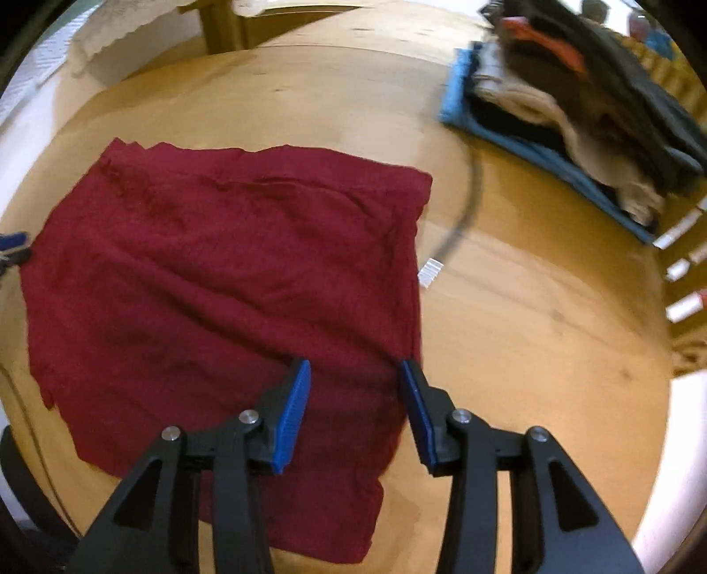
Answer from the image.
Prompt: Which object, the surface at 158,121 or the surface at 378,476, has more distance to the camera?
Response: The surface at 158,121.

Prompt: What's the depth to the surface at 306,360? Roughly is fine.
Response: 11 centimeters.

Prompt: What is the distance between the surface at 299,447 and the surface at 364,74, measured point to point? Roughly is fine.
Response: 35 centimeters.

Prompt: Estimate the depth separation of the surface at 364,74 relative to the surface at 446,162. Roughly is fine.
Response: 6 centimeters.

Prompt: Give me the depth of the surface at 199,396. Roughly is fine.
Response: 11 centimeters.

Prompt: Please compute the straight-line distance between the surface at 158,121 and the surface at 306,360. Roughly is fine.
Response: 33 centimeters.

Prompt: Now find how far the surface at 199,396 is from the surface at 378,476. Roughly is fine.
Response: 9 centimeters.

Prompt: What is the distance between the camera and the surface at 299,447? Roughly is fine.
Response: 11 centimeters.

